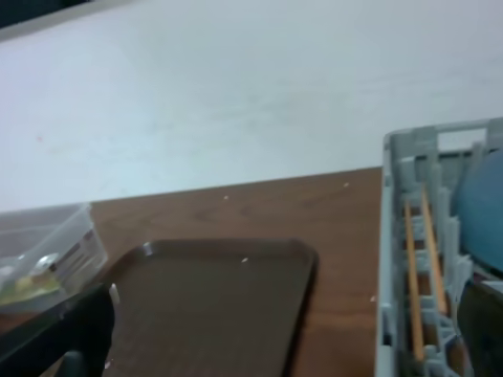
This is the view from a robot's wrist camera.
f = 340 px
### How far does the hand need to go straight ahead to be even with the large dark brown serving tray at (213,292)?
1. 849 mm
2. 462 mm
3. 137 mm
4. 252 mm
4.

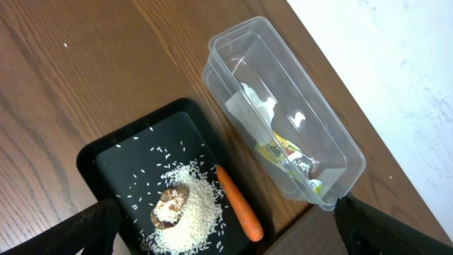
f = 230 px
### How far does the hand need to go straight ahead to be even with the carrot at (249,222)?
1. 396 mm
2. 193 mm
2.

